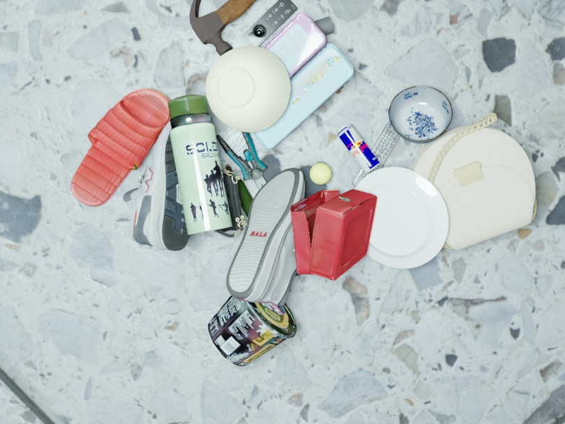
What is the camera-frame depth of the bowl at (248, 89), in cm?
110.0
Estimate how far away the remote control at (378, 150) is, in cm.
119.5
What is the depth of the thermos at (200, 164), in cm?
109.3
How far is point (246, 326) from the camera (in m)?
1.103
